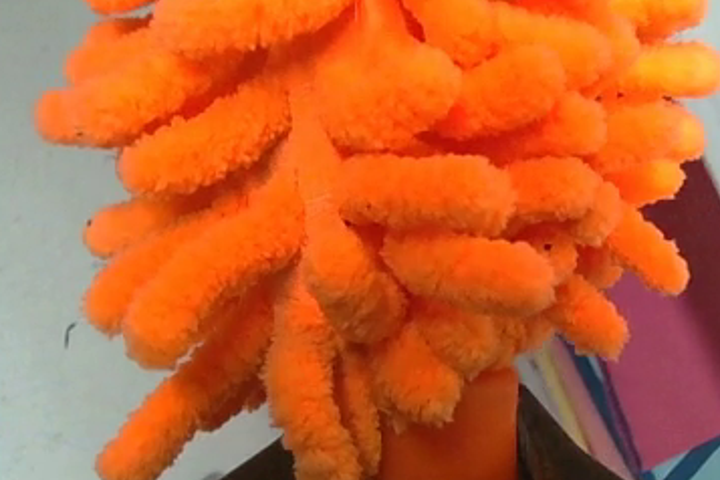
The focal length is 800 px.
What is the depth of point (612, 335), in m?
0.11
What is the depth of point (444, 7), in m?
0.09
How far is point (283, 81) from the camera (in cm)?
9.0
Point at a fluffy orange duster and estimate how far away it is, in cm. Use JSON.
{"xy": [386, 65], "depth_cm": 8.3}
